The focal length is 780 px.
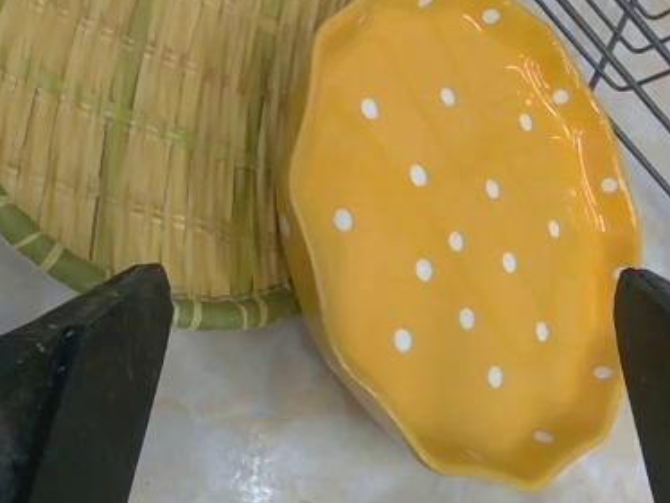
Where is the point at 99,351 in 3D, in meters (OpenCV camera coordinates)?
(-0.035, 0.015, 0.119)

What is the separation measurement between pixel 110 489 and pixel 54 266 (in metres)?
0.10

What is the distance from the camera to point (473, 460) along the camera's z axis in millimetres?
259

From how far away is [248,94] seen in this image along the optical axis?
0.900 feet

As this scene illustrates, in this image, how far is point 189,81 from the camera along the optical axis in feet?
0.86

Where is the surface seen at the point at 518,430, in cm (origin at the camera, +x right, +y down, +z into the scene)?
(6.9, 6.6, 29.1)

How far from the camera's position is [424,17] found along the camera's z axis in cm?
29.3

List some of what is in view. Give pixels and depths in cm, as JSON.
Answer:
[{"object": "olive woven plate", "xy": [97, 63], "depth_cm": 23.9}, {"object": "yellow dotted plate", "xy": [457, 225], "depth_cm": 28.9}]

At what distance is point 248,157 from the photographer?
269 mm

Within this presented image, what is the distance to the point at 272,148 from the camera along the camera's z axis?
27.5cm

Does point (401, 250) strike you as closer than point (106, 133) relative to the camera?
No

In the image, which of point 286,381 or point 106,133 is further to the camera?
point 286,381

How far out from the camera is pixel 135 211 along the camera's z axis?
237 millimetres

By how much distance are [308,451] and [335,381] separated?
0.084 ft

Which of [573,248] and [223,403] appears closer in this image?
[223,403]

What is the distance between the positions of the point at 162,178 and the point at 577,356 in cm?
18.6

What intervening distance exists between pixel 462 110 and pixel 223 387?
13.9 centimetres

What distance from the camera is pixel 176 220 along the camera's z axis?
245 millimetres
